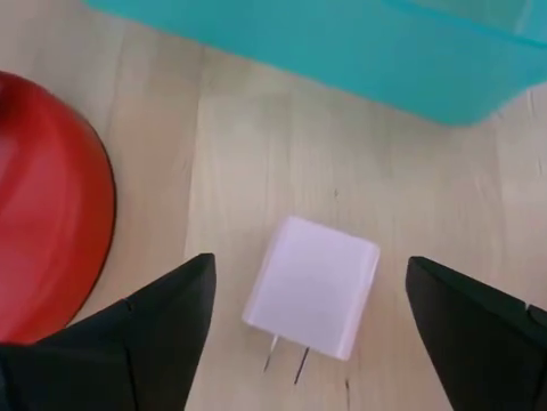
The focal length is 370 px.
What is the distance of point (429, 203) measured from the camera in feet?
0.52

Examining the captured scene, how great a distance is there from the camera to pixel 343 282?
13.4 centimetres

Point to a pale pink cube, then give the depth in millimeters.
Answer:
(312, 284), 134 millimeters

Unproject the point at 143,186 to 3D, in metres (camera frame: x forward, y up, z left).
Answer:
(0.177, 0.009, 0.063)

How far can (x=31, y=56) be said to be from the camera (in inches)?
8.07

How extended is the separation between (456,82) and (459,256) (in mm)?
69

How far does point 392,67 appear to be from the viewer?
0.475 feet

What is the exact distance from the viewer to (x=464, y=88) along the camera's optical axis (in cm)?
13.9

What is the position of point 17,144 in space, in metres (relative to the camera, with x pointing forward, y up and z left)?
(0.161, 0.027, 0.113)

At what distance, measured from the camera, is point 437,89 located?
0.15 metres

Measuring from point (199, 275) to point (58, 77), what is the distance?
173mm

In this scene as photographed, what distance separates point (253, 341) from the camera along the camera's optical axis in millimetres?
153

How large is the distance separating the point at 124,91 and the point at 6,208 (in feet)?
0.26

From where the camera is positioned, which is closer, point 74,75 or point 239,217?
point 239,217

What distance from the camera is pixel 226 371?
0.15m

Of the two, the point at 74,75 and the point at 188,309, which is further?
the point at 74,75

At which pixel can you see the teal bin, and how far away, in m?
(385, 51), 0.138 m

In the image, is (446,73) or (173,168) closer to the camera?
(446,73)

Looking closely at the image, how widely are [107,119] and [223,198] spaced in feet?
0.25
